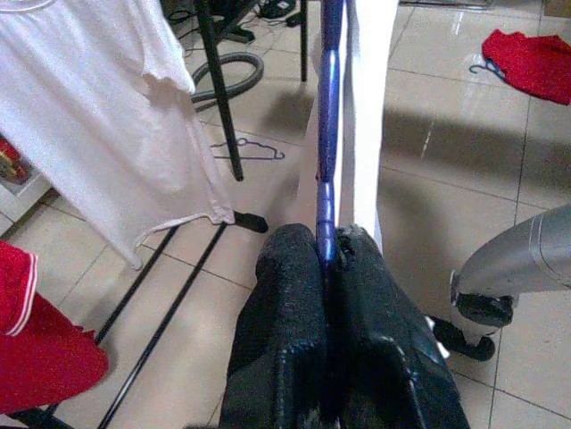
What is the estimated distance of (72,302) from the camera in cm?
103.9

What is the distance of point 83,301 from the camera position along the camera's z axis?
3.403 feet

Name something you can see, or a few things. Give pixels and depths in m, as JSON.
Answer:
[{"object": "blue bar", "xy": [328, 135], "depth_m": 0.096}]

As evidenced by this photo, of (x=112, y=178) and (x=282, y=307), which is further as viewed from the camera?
(x=112, y=178)

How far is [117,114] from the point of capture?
0.699 meters

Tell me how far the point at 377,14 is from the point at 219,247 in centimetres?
99.7

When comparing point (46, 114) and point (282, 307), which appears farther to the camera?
point (46, 114)

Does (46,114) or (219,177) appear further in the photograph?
(219,177)

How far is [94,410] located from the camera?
0.855m

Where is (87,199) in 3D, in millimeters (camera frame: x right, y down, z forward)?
(-451, -39, 808)

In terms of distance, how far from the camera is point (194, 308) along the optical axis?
3.177ft

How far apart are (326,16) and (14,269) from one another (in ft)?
1.614

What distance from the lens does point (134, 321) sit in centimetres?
97.5

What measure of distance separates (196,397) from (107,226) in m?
0.467

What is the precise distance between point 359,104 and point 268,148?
3.938 ft

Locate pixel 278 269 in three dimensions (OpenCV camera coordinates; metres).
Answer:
(-0.002, 0.010, 0.071)

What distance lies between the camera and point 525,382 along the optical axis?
81.8 cm

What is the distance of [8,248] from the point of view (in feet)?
1.449
